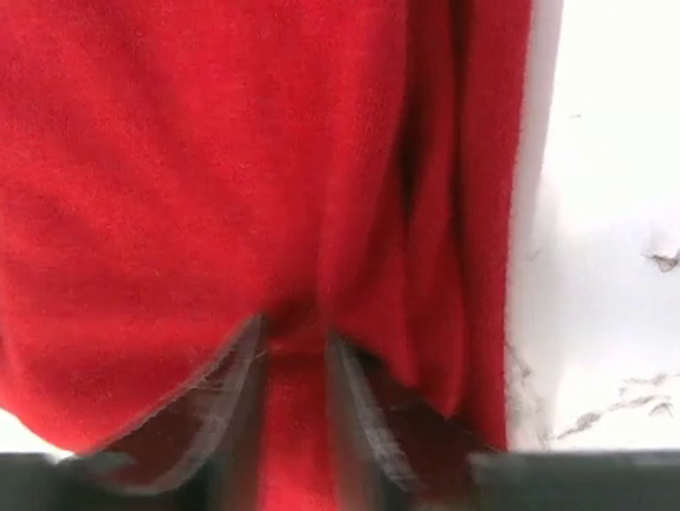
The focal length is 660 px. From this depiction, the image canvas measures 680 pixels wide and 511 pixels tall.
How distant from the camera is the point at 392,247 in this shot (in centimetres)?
12.3

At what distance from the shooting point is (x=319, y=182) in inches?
4.97

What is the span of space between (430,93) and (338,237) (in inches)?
1.22

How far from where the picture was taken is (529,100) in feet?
0.380

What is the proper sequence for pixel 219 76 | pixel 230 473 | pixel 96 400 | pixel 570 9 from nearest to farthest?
pixel 230 473
pixel 570 9
pixel 219 76
pixel 96 400

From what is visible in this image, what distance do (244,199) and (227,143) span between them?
0.012 metres

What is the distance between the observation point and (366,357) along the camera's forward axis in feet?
0.383

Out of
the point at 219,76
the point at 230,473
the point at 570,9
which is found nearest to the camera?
the point at 230,473

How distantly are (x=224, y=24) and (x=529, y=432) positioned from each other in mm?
102

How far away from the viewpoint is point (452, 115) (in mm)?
116

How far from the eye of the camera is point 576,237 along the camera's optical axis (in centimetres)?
11.9

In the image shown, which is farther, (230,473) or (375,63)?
(375,63)

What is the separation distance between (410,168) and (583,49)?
0.034m

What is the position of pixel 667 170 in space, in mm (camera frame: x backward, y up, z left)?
(-108, 14, -53)

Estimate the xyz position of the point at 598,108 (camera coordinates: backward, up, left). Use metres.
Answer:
(-0.110, 0.024, -0.043)

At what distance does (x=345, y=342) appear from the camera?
0.126 metres

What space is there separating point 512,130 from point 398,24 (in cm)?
2.7

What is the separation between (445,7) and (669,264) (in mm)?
57

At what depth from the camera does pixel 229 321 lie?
0.151m

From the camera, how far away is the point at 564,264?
122mm

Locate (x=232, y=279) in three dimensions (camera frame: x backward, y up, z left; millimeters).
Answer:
(-145, -5, 24)

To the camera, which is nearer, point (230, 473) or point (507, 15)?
point (230, 473)

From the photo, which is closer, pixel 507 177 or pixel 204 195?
pixel 507 177
